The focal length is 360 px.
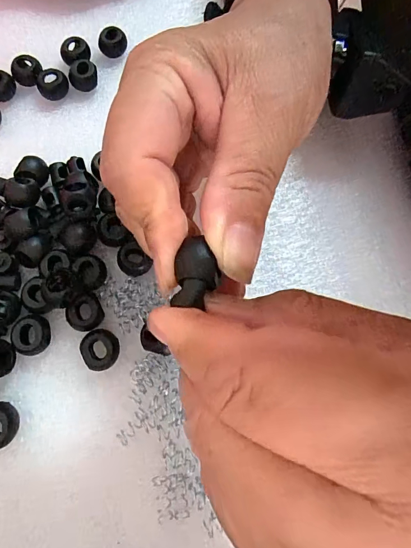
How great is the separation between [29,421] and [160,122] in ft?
0.484

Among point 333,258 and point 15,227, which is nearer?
point 15,227

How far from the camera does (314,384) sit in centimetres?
7.6

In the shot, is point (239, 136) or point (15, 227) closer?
point (239, 136)

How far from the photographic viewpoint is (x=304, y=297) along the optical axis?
0.110 metres

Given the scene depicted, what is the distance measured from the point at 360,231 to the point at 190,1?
189 millimetres

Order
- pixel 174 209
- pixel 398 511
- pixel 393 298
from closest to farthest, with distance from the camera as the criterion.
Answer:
pixel 398 511 → pixel 174 209 → pixel 393 298

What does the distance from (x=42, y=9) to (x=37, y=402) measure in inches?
9.50

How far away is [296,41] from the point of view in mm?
116

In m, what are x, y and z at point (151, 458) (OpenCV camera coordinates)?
(-0.025, 0.079, 0.171)

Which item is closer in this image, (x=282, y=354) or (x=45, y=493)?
(x=282, y=354)

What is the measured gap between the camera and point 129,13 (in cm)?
21.6

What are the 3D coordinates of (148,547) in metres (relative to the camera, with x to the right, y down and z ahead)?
(-0.025, 0.110, 0.166)

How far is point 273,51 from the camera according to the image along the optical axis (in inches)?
4.41

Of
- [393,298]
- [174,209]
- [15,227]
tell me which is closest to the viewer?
[174,209]

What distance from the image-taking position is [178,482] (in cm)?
17.0

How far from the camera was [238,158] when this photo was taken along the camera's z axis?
109 millimetres

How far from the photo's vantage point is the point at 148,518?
16.7 centimetres

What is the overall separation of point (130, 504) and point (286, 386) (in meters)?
0.128

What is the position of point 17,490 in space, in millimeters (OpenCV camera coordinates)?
(-83, 92, 164)

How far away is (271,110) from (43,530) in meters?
0.190

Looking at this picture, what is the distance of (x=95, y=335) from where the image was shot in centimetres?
16.7

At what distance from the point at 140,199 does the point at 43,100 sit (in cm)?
14.6
